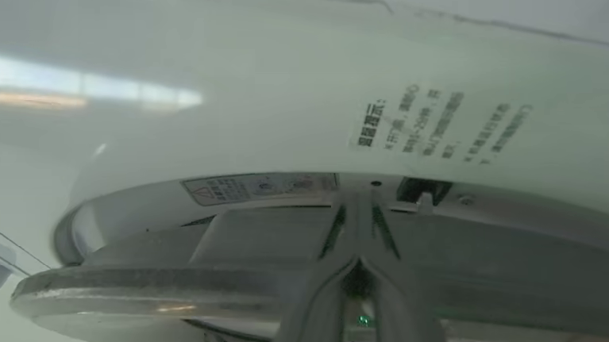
Operator: What's the distance to the spot at pixel column 47, row 65 from the camera position in inches?
Robot: 4.5in
Operator: Check the photo: how much farther is the spot at pixel column 70, row 219 than the spot at pixel column 252, row 23 in inches?
Robot: 4.2in
Operator: From where this photo was taken, how far away is the spot at pixel column 296, row 78 in inches?
Robot: 4.2in
Operator: whats closer to the camera the spot at pixel column 59, row 80 or the spot at pixel column 537, row 54
Robot: the spot at pixel column 537, row 54
